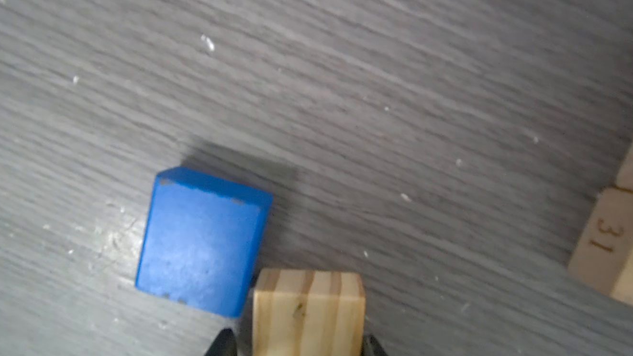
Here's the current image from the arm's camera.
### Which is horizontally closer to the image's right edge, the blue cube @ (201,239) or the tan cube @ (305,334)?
The tan cube

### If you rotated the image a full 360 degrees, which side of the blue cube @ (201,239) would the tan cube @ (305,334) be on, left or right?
Right

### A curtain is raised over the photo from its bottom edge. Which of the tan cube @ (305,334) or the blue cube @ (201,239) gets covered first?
The tan cube

